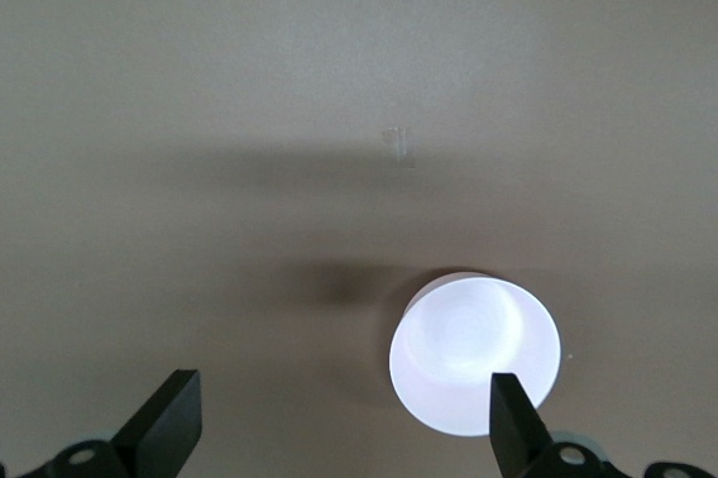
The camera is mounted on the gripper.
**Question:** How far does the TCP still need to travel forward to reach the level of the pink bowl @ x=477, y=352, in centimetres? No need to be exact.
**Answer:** 22 cm.

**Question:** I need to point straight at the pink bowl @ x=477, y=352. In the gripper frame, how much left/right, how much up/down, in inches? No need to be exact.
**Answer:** Right 3 in, down 3 in.

